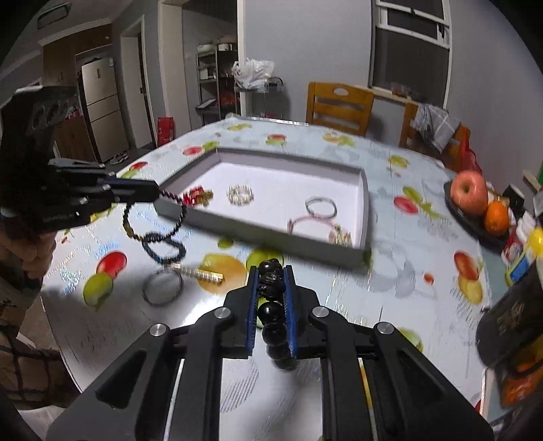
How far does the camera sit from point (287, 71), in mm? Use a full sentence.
Measured from the camera, point (287, 71) is 1159 millimeters away.
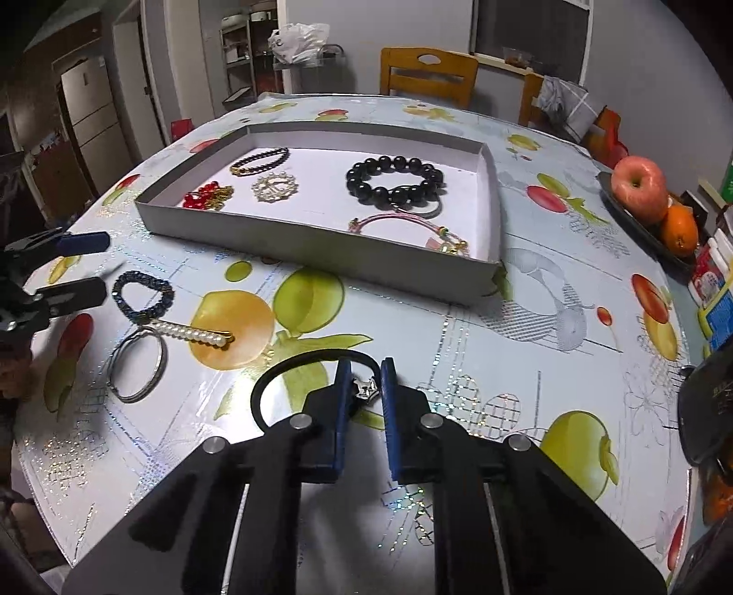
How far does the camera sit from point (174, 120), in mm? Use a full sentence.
Measured from the camera, point (174, 120) is 1644 millimeters away.
